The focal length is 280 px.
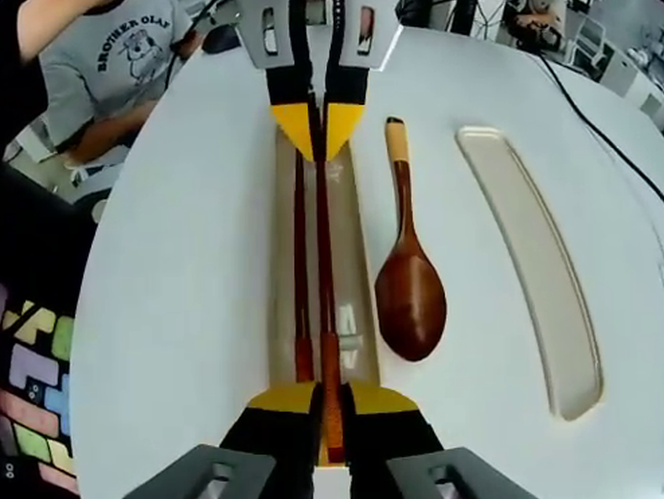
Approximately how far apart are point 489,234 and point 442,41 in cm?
34.8

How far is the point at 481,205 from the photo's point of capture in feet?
0.585

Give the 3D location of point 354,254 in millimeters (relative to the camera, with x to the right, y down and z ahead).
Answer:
(13, 3, 162)

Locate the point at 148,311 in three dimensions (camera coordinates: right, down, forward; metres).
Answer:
(-0.116, 0.039, 0.149)

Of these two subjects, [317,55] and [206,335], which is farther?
[317,55]

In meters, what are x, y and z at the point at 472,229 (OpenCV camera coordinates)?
(0.092, -0.014, 0.169)

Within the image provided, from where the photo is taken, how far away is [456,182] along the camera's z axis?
0.615 ft

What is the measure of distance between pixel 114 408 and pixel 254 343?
113 millimetres

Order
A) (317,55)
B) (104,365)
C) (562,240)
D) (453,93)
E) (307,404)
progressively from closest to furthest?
1. (307,404)
2. (104,365)
3. (562,240)
4. (453,93)
5. (317,55)

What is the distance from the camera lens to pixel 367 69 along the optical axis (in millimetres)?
123

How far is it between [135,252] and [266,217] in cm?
10.3

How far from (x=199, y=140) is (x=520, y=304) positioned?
0.908ft

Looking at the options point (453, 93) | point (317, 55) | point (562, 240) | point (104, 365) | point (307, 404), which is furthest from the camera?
point (317, 55)

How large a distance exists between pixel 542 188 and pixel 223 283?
25.2 cm

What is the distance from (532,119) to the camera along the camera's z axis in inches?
9.15

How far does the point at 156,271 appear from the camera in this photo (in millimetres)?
162

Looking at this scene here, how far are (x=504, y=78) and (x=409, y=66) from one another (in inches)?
5.54

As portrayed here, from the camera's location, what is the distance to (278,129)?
0.702 feet

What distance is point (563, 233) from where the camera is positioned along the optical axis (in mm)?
166

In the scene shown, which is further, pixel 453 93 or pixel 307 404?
pixel 453 93

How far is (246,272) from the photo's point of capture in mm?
160

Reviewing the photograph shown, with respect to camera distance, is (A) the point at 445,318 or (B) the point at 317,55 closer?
(A) the point at 445,318

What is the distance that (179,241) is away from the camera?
0.561ft
